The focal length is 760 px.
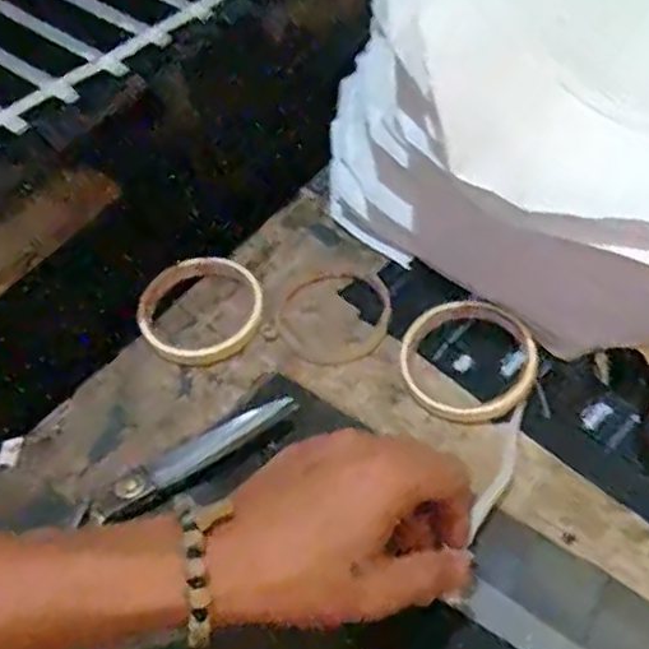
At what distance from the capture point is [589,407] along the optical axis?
472 mm

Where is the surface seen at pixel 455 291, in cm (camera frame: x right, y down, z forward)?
(9.6, -2.4, 55.6)

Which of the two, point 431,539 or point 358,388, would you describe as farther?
point 358,388

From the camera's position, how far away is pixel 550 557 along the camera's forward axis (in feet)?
1.396

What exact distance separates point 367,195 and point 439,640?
0.328m

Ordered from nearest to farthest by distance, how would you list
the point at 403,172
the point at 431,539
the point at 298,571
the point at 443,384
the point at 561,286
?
the point at 298,571 < the point at 431,539 < the point at 443,384 < the point at 403,172 < the point at 561,286

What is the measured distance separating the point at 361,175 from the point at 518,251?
187mm

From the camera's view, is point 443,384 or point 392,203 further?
point 392,203

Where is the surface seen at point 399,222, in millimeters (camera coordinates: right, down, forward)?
(56, -76, 568)

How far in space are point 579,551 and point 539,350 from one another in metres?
0.131

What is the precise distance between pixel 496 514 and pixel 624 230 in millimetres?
174

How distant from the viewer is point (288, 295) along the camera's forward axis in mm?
565

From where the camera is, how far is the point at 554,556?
1.395 ft

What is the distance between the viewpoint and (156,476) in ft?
1.555

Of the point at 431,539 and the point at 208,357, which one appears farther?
the point at 208,357

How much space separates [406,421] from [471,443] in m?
0.043

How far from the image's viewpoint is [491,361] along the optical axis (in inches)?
19.90

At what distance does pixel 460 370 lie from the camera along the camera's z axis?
50.6 cm

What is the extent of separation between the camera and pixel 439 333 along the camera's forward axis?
521 mm

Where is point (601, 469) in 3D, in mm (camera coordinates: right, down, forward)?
(165, 87, 451)

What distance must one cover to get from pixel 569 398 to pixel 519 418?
0.035m

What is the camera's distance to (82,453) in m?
0.506

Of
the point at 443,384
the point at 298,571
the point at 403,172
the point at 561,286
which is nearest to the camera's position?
the point at 298,571
